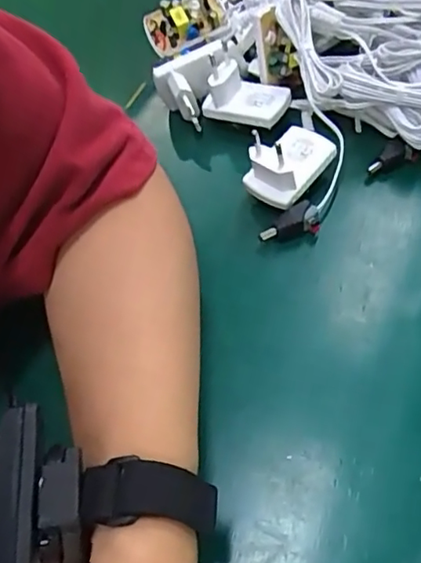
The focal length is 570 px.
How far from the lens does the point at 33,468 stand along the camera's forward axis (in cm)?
22.2

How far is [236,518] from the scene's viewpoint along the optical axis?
0.880 ft

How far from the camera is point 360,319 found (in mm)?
323

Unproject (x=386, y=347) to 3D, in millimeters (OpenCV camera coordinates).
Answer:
(100, 38, 309)

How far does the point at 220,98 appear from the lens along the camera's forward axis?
0.414 m

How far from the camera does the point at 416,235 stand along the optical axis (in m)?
0.354

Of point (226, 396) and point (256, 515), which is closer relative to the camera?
point (256, 515)

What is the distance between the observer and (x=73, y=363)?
28.1 centimetres

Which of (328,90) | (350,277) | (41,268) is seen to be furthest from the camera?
(328,90)

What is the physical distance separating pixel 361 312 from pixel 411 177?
117 mm

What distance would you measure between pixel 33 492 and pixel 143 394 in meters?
0.067

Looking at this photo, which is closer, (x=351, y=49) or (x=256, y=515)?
(x=256, y=515)

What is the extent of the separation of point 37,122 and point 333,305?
18.4 centimetres

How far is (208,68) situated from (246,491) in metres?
0.291

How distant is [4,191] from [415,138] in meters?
0.253

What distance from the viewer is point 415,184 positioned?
1.242 feet

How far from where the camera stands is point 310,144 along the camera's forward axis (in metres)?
0.377

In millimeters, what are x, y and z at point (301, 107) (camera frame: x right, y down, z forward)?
(69, -128, 420)

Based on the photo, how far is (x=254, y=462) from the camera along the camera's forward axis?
11.20 inches

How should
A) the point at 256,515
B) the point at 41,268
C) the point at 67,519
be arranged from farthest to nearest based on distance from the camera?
the point at 41,268, the point at 256,515, the point at 67,519

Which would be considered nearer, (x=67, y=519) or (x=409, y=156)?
(x=67, y=519)

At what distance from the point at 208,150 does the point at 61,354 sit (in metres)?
0.201

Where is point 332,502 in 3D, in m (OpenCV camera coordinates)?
(0.060, 0.108, 0.267)
